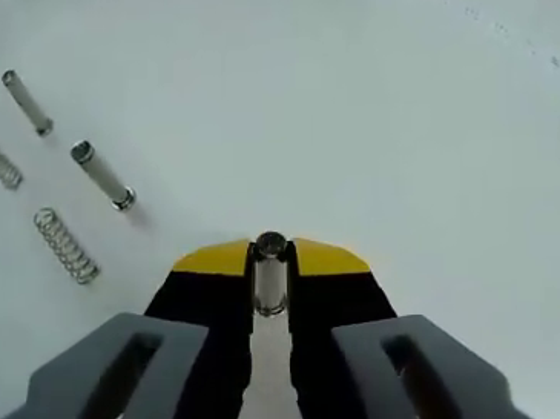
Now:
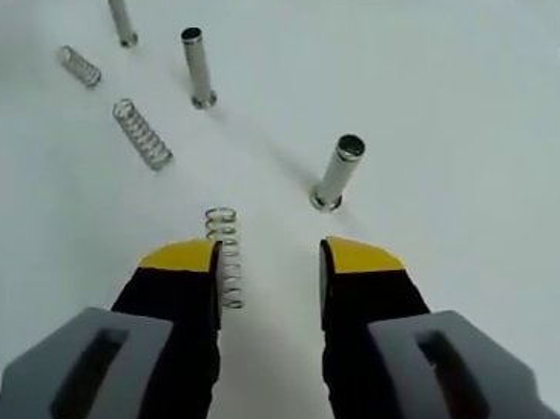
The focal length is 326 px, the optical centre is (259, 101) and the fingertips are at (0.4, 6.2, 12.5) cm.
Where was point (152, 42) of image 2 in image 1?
[72, 121]
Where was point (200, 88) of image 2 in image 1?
[115, 192]
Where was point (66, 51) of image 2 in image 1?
out of view
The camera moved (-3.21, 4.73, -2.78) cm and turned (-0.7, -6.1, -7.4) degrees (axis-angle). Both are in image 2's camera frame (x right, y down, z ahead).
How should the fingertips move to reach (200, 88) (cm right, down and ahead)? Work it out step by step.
In image 1: (115, 192)
Lens distortion: too large to triangulate
Depth ≈ 19.9 cm
Right of the camera = (x - centre x) · depth / focal length = (200 - 259) · 19.9 / 326 = -3.6 cm
Down from the camera = (y - centre y) · depth / focal length = (88 - 101) · 19.9 / 326 = -0.8 cm
Offset = (right, down, depth) - fingertips = (-3.6, -0.8, 19.9) - (0.4, 6.2, 12.5) = (-4.0, -7.0, 7.4) cm
Would the fingertips close on that exact spot? no
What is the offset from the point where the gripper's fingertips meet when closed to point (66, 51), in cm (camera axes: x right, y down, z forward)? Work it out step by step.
In image 1: out of view, so can't triangulate
Depth ≈ 24.0 cm
Right of the camera ≈ -16.4 cm
Down from the camera ≈ -4.2 cm
Offset = (right, down, depth) - fingertips = (-16.4, -4.2, 24.0) - (0.4, 6.2, 12.5) = (-16.8, -10.4, 11.5) cm
Would the fingertips close on that exact spot? no
